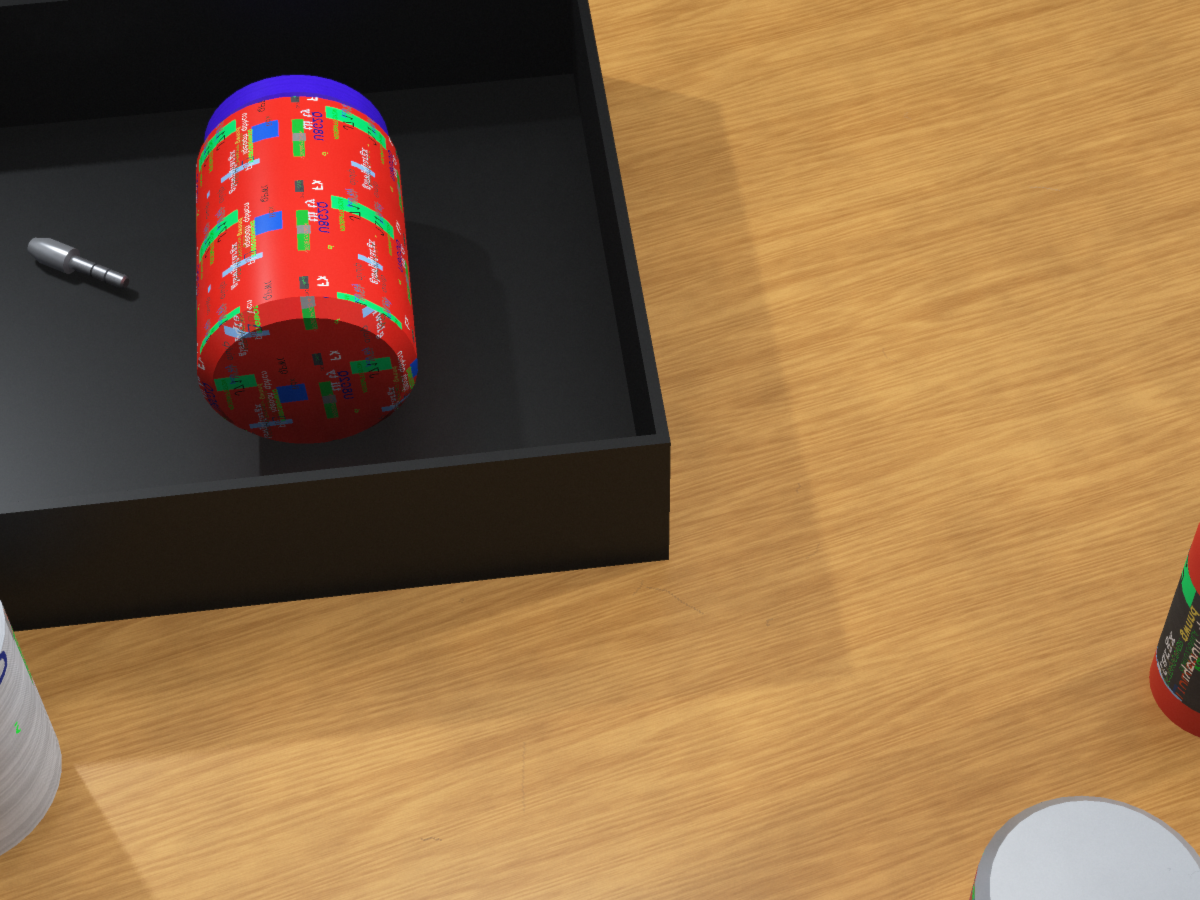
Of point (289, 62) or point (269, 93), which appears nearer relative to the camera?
point (269, 93)

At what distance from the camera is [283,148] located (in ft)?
2.886

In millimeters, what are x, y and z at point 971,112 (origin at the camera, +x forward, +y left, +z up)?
(1022, -179, 163)

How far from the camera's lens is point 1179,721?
802 millimetres

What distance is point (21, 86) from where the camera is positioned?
1.004 m

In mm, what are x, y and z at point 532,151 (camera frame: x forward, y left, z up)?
(1005, 32, 141)

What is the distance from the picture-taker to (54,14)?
3.196 feet

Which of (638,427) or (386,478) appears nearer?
(386,478)

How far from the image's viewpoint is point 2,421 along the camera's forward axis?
0.905m

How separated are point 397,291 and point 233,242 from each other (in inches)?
2.70

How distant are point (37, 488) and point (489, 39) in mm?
310

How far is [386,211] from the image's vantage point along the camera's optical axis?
88.5 centimetres

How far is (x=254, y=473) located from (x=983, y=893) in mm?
377

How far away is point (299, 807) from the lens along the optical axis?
0.789 m

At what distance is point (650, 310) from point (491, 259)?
0.254 feet

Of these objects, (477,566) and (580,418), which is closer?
(477,566)

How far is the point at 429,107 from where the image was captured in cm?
102.6
